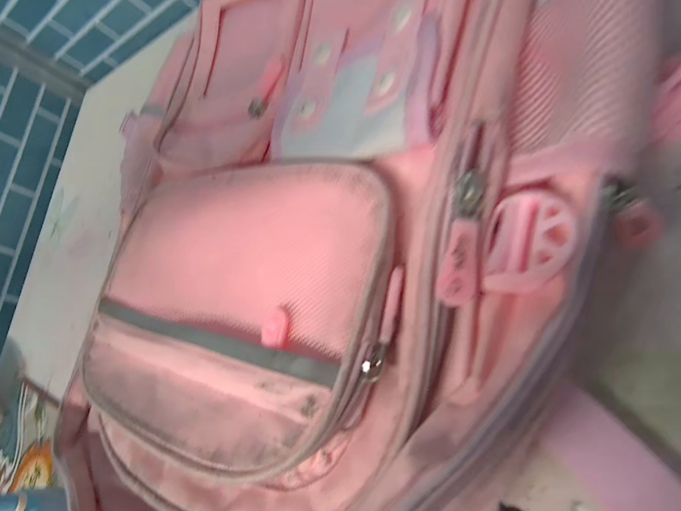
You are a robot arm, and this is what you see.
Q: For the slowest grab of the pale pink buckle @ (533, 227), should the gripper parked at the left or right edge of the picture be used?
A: Left
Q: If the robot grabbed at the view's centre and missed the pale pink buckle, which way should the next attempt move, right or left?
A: Right
